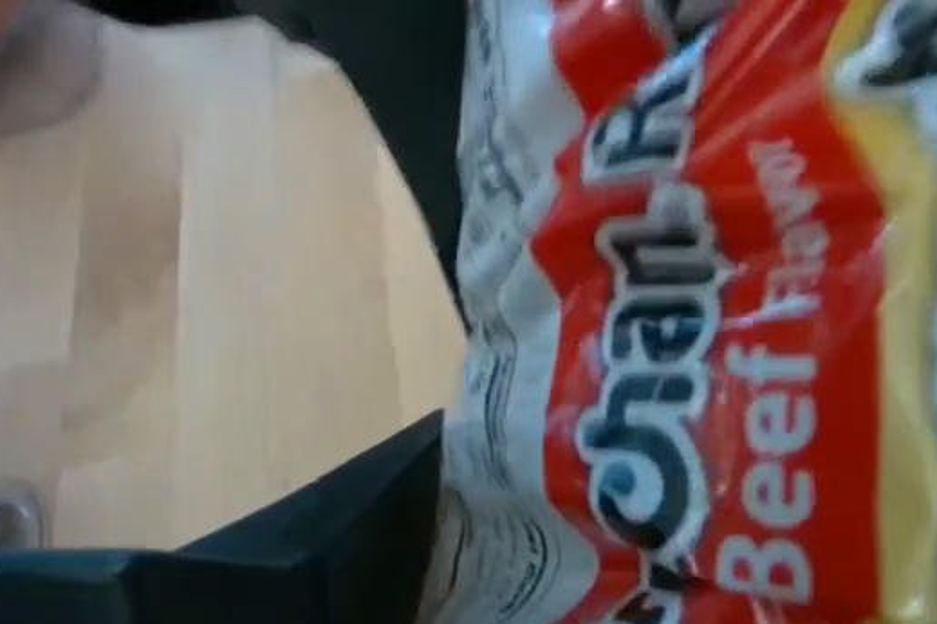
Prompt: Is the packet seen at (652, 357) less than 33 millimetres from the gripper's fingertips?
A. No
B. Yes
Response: A

